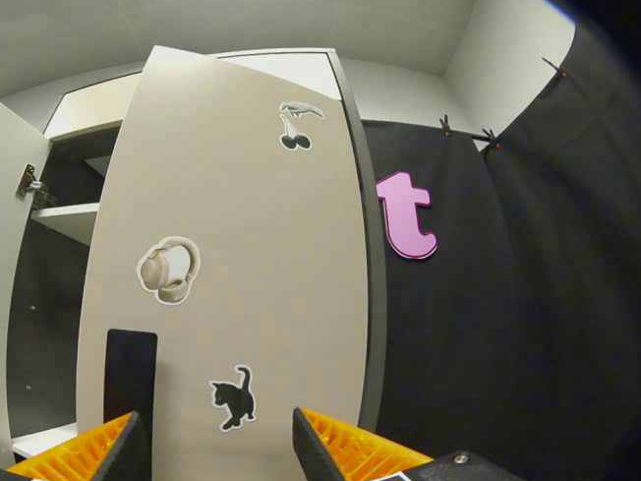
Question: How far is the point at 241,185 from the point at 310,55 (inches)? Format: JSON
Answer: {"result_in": 14.5}

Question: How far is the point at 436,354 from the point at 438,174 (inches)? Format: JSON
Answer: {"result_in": 23.8}

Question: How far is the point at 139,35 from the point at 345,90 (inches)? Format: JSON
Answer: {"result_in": 79.6}

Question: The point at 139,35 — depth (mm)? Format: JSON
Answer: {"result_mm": 1441}

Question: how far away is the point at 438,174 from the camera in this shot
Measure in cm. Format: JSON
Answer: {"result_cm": 96.5}

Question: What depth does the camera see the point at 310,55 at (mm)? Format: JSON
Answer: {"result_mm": 467}

